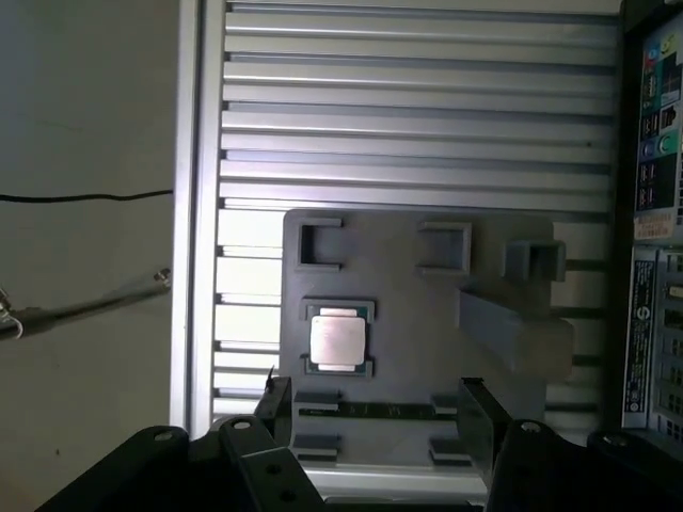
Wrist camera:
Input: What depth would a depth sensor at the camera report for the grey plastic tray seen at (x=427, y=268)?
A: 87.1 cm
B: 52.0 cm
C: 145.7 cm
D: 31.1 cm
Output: D
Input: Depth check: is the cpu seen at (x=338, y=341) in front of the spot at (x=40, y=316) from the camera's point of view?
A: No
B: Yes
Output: B
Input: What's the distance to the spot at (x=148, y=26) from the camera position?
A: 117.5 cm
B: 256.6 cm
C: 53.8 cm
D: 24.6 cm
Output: A
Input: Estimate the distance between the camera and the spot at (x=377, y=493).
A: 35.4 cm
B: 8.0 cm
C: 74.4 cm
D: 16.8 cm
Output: A
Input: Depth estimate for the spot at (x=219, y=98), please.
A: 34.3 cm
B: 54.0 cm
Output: A
